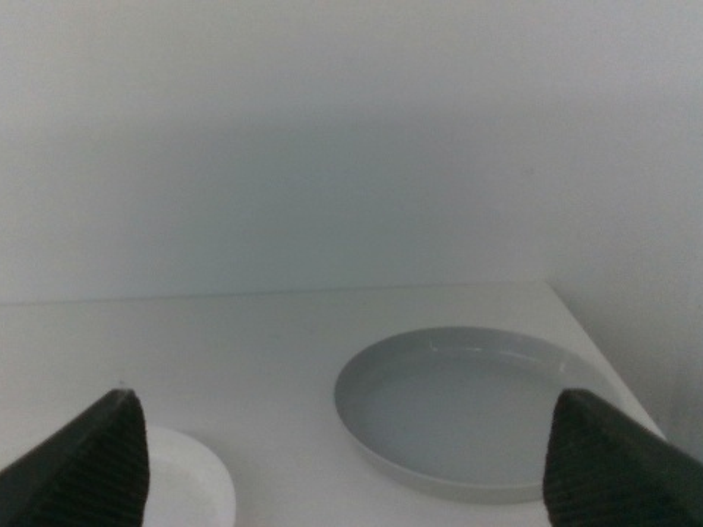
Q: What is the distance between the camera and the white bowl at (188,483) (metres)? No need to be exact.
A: 0.39
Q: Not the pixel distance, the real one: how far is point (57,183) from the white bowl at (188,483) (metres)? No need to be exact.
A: 0.35
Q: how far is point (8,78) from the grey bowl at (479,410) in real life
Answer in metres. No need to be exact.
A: 0.49
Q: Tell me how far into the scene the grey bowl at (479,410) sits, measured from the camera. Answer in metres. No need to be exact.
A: 0.47
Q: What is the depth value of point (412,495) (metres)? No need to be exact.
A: 0.39
